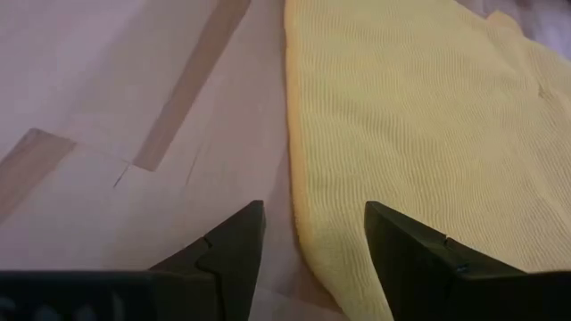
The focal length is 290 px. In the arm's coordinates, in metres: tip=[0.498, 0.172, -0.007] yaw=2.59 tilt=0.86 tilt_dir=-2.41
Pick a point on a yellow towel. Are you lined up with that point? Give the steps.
Yellow towel: at (429, 96)
Where the gripper would land if it went straight down: (306, 215)
Gap right in the image ≈ 0.082 m
Gap up in the image ≈ 0.080 m
Image right, in the arm's axes = (cos(yaw), sin(yaw)) = (cos(2.59), sin(2.59)) = (-0.852, 0.524)
Image up, in the arm's axes = (-sin(yaw), cos(yaw)) = (-0.524, -0.852)
Move = gap right · image right + gap up · image up = 0.082 · (-0.852, 0.524) + 0.080 · (-0.524, -0.852) = (-0.112, -0.025) m
Target = tip + move = (0.498, 0.172) + (-0.112, -0.025) = (0.386, 0.147) m
Length of the move = √((-0.112)² + (-0.025)²) = 0.115 m
Lined up (within 0.02 m)? 0.115 ≥ 0.02, so no
